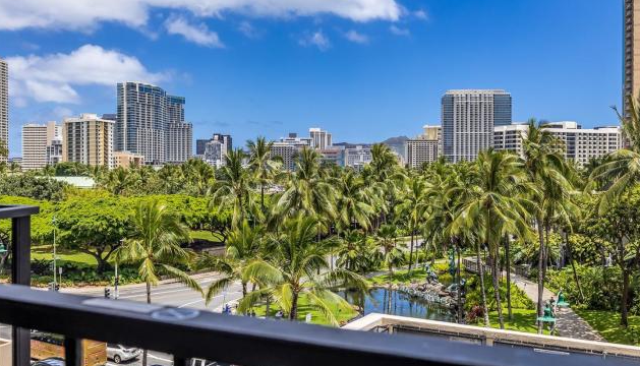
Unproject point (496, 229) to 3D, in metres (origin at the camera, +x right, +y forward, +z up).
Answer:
(6.82, 22.21, -1.79)

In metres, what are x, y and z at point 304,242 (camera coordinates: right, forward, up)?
(-0.42, 15.79, -1.65)

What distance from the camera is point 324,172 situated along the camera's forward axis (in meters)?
39.6

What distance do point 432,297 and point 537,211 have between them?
39.2 feet

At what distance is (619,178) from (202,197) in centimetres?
3356

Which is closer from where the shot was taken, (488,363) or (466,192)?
(488,363)

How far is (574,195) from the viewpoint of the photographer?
30.1 metres

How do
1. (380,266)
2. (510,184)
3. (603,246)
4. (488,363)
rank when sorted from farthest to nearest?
1. (380,266)
2. (603,246)
3. (510,184)
4. (488,363)

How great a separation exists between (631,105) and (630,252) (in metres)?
11.6

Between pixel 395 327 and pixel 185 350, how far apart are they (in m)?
14.1

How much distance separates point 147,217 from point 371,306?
16.7m

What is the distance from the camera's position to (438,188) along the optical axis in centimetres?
3336

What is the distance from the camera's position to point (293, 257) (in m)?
15.6

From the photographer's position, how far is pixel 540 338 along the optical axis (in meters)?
13.7

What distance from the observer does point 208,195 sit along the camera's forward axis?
39.6 m

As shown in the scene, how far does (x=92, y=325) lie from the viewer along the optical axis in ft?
3.27

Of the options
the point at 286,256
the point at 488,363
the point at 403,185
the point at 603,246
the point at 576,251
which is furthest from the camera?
the point at 403,185

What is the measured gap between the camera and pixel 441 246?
113ft

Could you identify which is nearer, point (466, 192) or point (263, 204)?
point (466, 192)

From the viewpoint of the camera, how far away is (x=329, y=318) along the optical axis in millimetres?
14275

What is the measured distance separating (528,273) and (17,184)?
41.3 meters

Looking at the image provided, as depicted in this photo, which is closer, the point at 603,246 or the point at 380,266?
the point at 603,246

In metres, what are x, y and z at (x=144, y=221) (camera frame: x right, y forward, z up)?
(-5.98, 19.42, -1.30)
